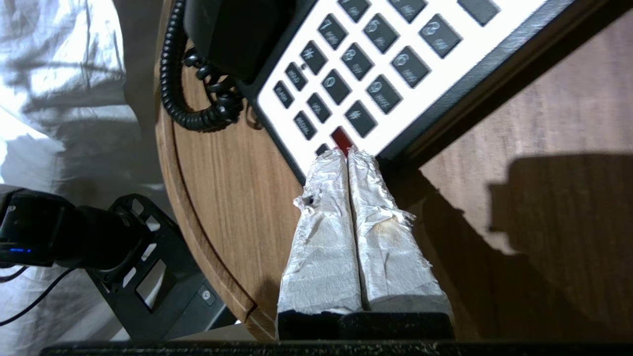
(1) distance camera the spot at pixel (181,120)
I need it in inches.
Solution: 10.1in
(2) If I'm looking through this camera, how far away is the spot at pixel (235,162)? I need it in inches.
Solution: 9.5in
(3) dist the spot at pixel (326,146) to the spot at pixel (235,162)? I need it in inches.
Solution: 4.2in
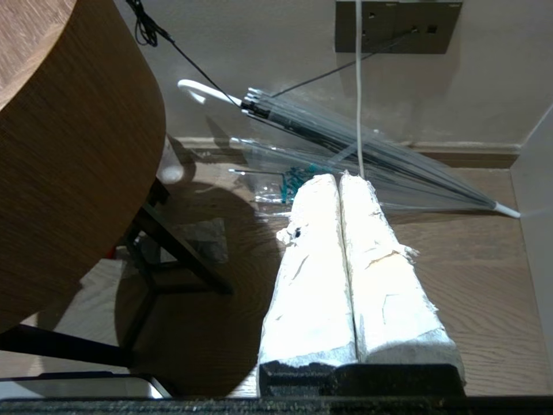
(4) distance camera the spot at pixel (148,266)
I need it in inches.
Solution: 31.3in
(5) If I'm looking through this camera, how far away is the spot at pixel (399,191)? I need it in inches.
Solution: 28.8in
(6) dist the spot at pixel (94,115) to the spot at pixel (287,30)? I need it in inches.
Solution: 14.8in
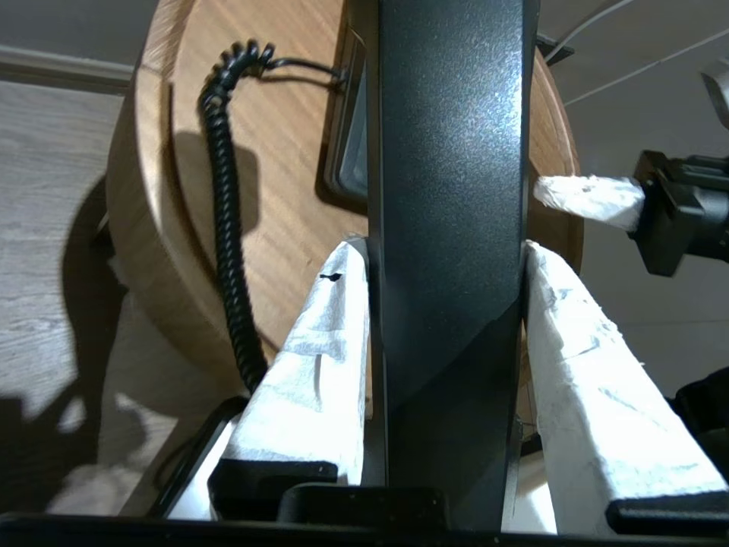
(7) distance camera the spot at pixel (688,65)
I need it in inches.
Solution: 34.3in
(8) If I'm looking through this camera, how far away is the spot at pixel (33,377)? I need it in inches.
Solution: 29.1in
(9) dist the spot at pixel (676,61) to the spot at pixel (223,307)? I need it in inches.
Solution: 39.1in
